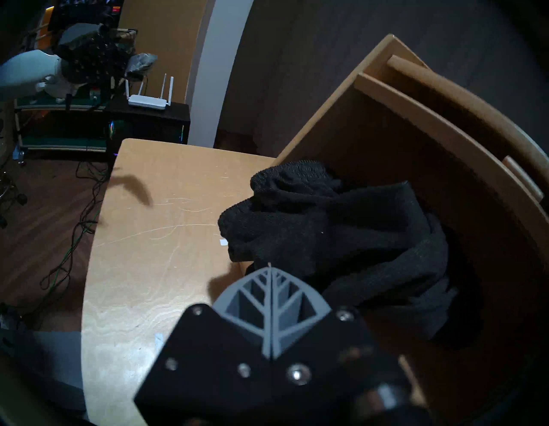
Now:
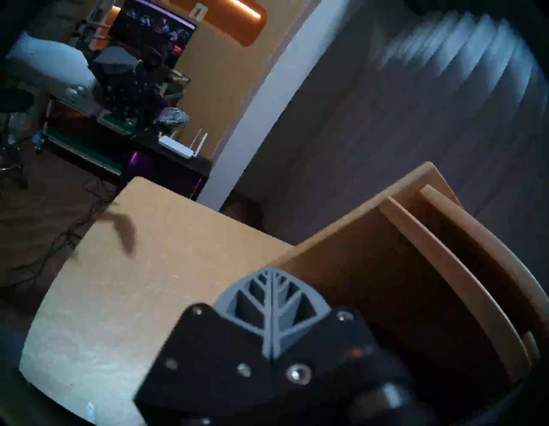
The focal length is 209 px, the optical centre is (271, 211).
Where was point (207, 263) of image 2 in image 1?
[219, 194]
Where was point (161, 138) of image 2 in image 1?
[130, 98]
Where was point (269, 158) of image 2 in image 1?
[245, 83]
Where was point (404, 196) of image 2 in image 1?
[374, 69]
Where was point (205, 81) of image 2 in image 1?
[153, 26]
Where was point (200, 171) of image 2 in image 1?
[179, 117]
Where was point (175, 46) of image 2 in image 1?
[113, 7]
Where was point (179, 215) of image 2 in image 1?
[177, 160]
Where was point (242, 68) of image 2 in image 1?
out of view
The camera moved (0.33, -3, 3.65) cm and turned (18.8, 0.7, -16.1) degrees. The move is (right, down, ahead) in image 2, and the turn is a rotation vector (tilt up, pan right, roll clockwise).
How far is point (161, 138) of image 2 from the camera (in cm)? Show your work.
Match in image 1: (130, 98)
Lens distortion: too large to triangulate
Depth ≈ 114.3 cm
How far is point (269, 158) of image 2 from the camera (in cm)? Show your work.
Match in image 1: (245, 83)
Lens distortion: too large to triangulate
Depth ≈ 247.8 cm
